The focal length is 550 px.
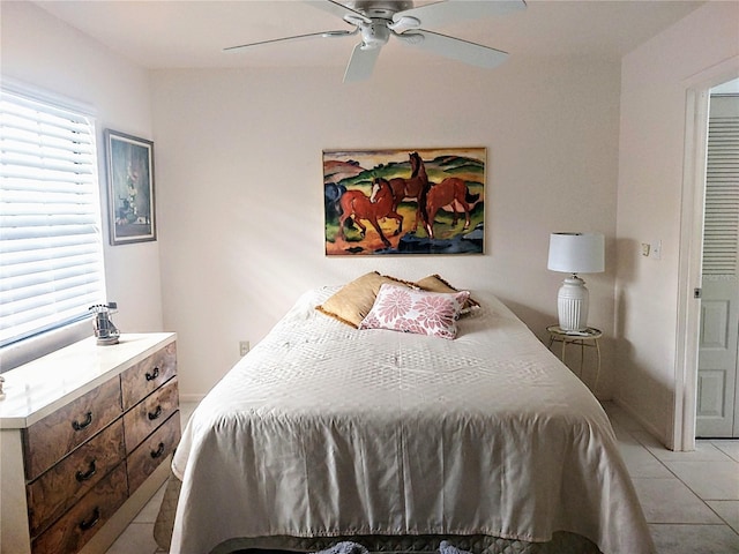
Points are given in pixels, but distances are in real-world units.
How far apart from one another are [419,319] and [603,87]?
215 centimetres

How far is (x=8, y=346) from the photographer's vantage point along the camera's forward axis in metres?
2.42

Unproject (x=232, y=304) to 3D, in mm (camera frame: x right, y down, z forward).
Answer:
(-1014, 201, 4086)

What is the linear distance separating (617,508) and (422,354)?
1043 millimetres

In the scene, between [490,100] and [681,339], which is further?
[490,100]

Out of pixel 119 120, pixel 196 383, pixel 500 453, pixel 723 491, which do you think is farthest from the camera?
pixel 196 383

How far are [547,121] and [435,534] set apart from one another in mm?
2907

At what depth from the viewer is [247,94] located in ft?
12.8

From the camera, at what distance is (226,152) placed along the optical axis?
3963mm

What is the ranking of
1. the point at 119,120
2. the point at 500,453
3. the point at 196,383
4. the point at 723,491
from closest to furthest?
1. the point at 500,453
2. the point at 723,491
3. the point at 119,120
4. the point at 196,383

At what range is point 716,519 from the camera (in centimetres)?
250

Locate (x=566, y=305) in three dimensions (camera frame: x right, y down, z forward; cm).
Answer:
(130, 19, 363)

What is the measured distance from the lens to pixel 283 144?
12.9 feet

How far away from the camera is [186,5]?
270cm

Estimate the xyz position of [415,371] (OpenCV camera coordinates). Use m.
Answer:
(0.20, 0.41, 2.40)

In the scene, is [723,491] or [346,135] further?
[346,135]

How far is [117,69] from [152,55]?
248 millimetres

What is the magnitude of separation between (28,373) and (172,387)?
0.80 m

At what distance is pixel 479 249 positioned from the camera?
393 cm

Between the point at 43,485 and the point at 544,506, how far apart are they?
175 cm

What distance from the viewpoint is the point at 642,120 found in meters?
3.51

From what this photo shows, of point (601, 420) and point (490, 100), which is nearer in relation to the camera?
point (601, 420)

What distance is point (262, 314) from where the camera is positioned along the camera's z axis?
13.4ft
